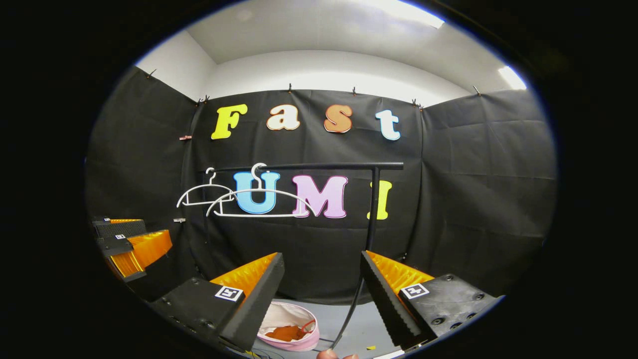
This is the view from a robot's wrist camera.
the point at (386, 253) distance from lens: 104.0 cm
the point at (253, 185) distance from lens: 98.9 cm
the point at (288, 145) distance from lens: 101.9 cm
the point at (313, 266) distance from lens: 99.8 cm
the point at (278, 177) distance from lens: 100.8 cm
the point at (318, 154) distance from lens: 102.5 cm
